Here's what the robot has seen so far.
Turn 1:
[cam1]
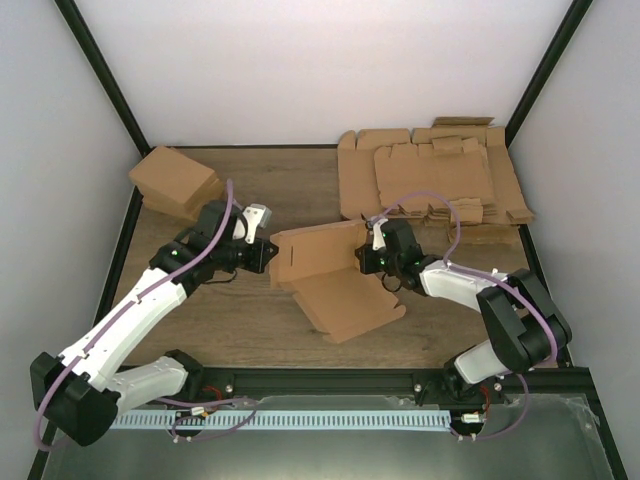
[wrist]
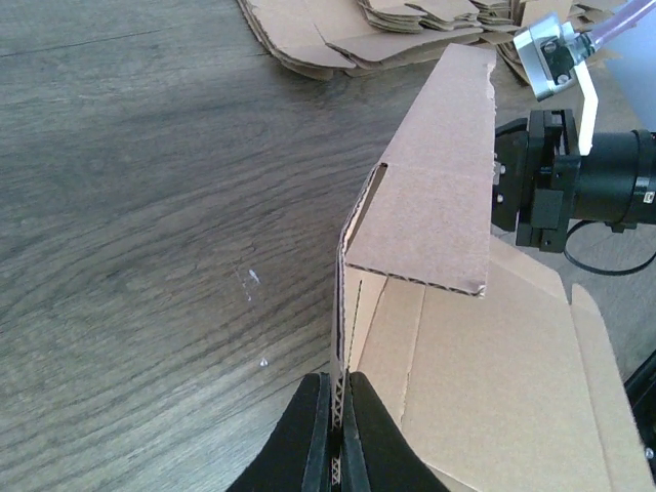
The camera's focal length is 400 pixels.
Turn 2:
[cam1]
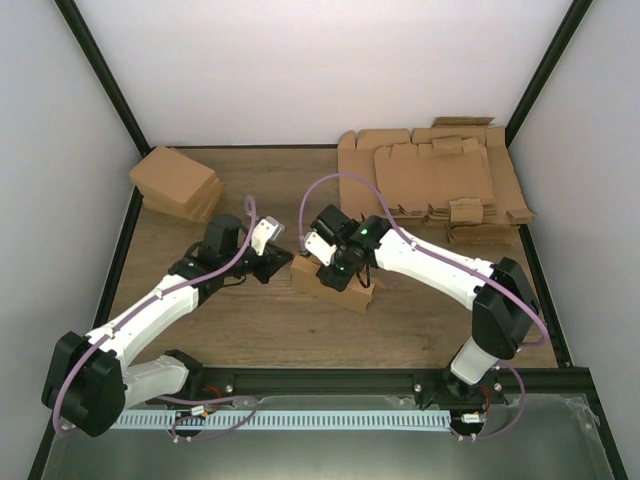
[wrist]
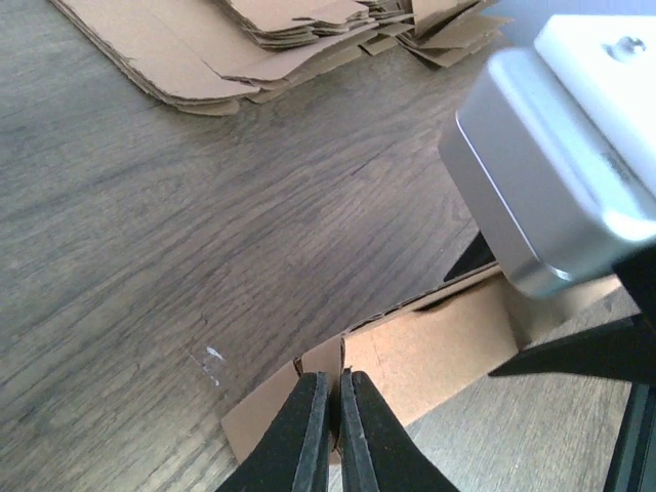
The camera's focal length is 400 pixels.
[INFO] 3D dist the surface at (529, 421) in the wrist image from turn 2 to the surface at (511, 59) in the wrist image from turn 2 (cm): 29.0
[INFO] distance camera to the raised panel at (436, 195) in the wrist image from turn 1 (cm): 12.2
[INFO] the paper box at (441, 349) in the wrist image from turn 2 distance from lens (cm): 13.4
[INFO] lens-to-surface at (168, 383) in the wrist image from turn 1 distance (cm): 26.0
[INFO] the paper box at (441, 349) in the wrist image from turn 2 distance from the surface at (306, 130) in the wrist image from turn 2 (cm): 27.3
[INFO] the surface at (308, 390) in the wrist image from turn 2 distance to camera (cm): 8.1
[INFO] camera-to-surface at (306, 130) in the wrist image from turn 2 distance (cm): 36.1
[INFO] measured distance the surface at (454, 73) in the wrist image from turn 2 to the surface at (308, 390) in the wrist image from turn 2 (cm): 50.3
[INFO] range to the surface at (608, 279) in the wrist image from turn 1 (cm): 45.5
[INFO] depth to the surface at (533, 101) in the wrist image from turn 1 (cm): 49.3
